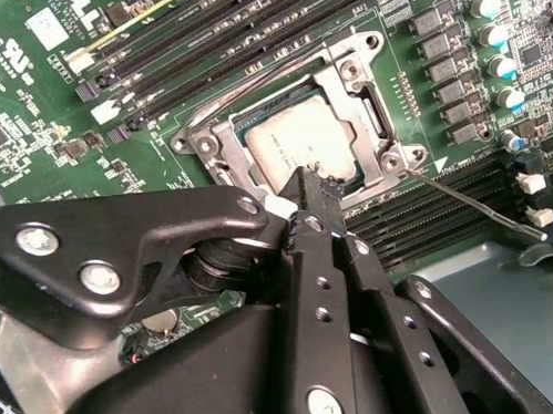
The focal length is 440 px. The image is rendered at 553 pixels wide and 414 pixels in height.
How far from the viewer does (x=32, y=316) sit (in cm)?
6.8

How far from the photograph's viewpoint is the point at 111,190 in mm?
213

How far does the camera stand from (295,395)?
0.066 metres

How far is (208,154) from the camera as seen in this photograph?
0.652ft

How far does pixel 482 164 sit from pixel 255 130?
0.107 m

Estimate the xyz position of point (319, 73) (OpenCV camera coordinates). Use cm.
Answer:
(1.8, -5.5, 18.1)

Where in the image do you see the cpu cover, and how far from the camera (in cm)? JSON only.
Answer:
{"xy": [364, 82], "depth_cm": 18.8}

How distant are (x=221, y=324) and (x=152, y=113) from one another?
5.30 inches

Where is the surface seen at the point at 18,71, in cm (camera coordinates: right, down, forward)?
(-11.0, -5.8, 18.7)

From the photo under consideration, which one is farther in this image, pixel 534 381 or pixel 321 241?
pixel 534 381

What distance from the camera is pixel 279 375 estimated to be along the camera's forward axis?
2.78 inches

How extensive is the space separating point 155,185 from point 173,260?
0.121m

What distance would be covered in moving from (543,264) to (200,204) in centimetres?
17.9

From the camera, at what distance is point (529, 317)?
0.612 feet

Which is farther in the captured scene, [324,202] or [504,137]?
[504,137]

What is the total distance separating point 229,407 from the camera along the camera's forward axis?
0.217ft

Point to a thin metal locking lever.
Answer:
(475, 205)

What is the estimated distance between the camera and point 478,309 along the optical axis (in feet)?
0.666

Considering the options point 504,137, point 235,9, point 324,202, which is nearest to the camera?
point 324,202
